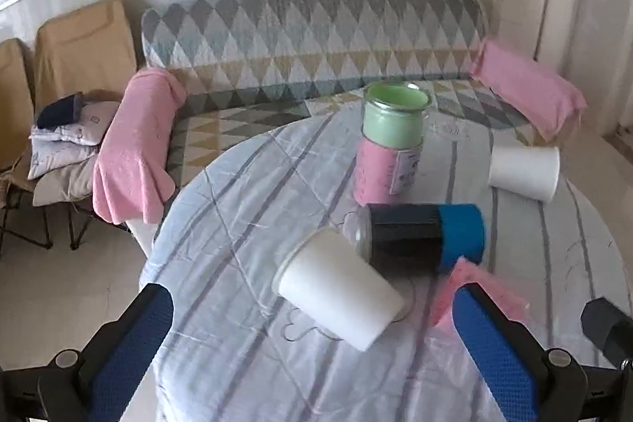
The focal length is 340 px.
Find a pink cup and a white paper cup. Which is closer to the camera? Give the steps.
Pink cup: pixel (383, 172), depth ≈ 33.0 cm
White paper cup: pixel (322, 277), depth ≈ 23.8 cm
Compare the depths: 23.8 < 33.0
Closer to the camera: white paper cup
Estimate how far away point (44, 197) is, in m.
0.949
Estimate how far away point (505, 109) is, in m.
1.234
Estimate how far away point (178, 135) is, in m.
1.133
